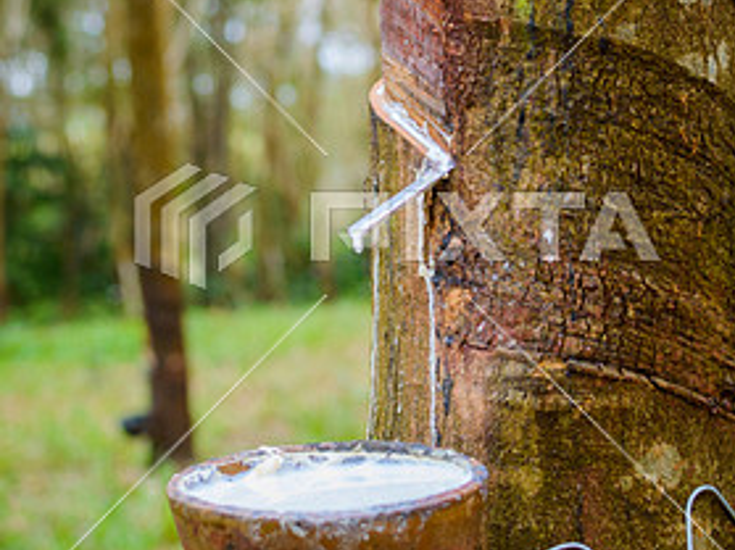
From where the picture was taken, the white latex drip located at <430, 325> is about 72.2 cm away.
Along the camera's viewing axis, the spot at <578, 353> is 68.9 cm out.
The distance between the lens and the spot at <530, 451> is 69.3 cm.
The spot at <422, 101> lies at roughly 72.5 cm from the camera.
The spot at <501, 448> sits 69.9 cm from the camera.
